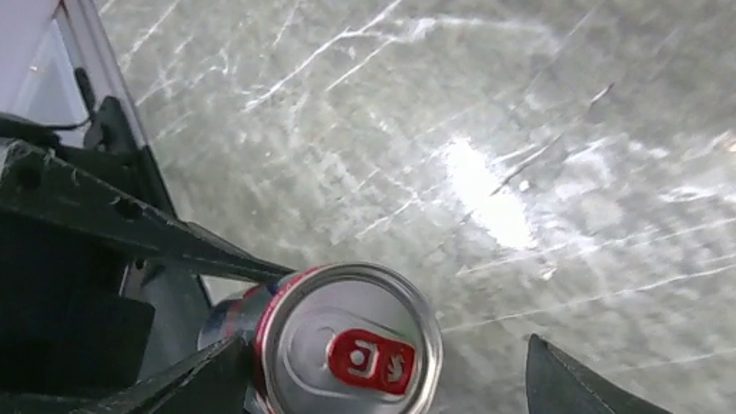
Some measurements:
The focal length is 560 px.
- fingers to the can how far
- 1.1 cm
